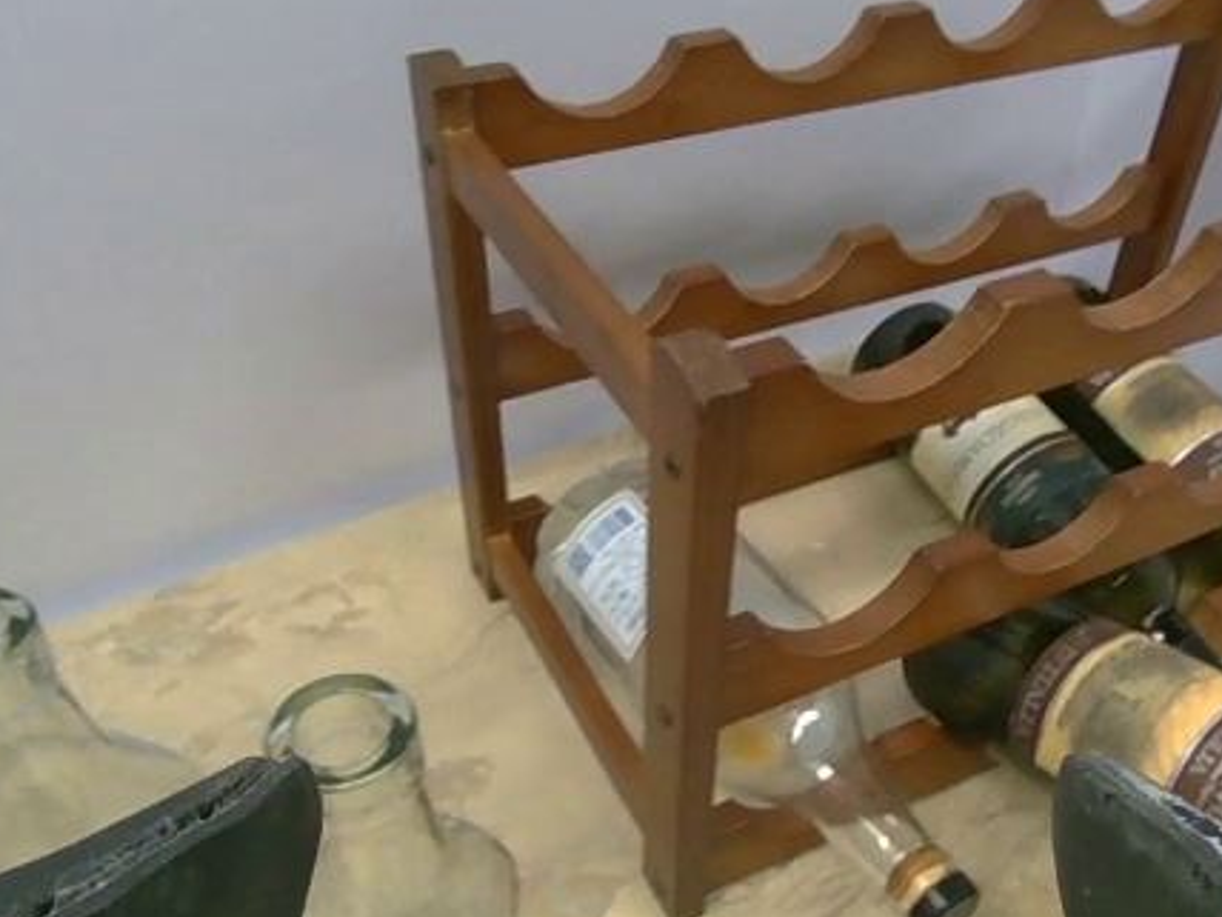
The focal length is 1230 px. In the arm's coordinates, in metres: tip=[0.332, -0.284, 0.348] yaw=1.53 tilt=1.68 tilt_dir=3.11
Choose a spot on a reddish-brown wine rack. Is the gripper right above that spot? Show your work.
Reddish-brown wine rack: at (755, 424)
Going straight down, the gripper lands: below the image
Offset right in the image ≈ 0.015 m
Offset up in the image ≈ 0.189 m
Image right, in the arm's axes = (cos(yaw), sin(yaw)) = (cos(1.53), sin(1.53)) = (0.041, 0.999)
Image up, in the arm's axes = (-sin(yaw), cos(yaw)) = (-0.999, 0.041)
Move = offset right · image right + offset up · image up = 0.015 · (0.041, 0.999) + 0.189 · (-0.999, 0.041) = (-0.188, 0.023) m
New position = tip + move = (0.332, -0.284) + (-0.188, 0.023) = (0.144, -0.261) m
Distance to move = √((-0.188)² + 0.023²) = 0.189 m
Lined up (within 0.02 m)? 0.189 ≥ 0.02, so no
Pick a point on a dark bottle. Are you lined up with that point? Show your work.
Dark bottle: at (1049, 681)
Going straight down, the gripper lands: below the image
Offset right in the image ≈ 0.143 m
Offset up in the image ≈ 0.243 m
Image right, in the arm's axes = (cos(yaw), sin(yaw)) = (cos(1.53), sin(1.53)) = (0.041, 0.999)
Image up, in the arm's axes = (-sin(yaw), cos(yaw)) = (-0.999, 0.041)
Move = offset right · image right + offset up · image up = 0.143 · (0.041, 0.999) + 0.243 · (-0.999, 0.041) = (-0.237, 0.153) m
New position = tip + move = (0.332, -0.284) + (-0.237, 0.153) = (0.095, -0.131) m
Distance to move = √((-0.237)² + 0.153²) = 0.282 m
Lined up (within 0.02 m)? 0.282 ≥ 0.02, so no
